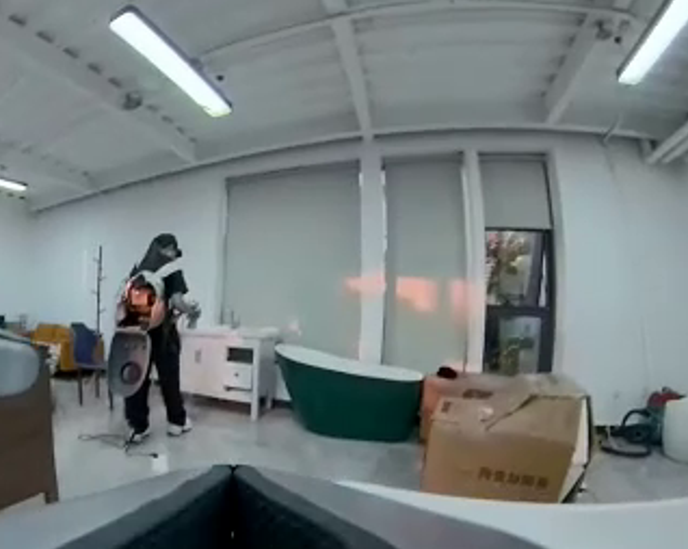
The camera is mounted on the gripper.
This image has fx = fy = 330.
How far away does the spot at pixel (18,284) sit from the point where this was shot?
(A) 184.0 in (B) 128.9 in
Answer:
(B) 128.9 in
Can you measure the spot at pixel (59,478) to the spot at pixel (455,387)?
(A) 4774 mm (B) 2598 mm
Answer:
(B) 2598 mm
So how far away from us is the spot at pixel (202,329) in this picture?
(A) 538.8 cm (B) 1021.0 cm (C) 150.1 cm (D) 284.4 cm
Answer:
(D) 284.4 cm
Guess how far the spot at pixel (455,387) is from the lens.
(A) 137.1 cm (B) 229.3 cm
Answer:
(B) 229.3 cm
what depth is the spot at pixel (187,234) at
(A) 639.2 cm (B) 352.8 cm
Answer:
(B) 352.8 cm
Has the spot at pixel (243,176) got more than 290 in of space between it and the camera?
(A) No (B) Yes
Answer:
(A) No
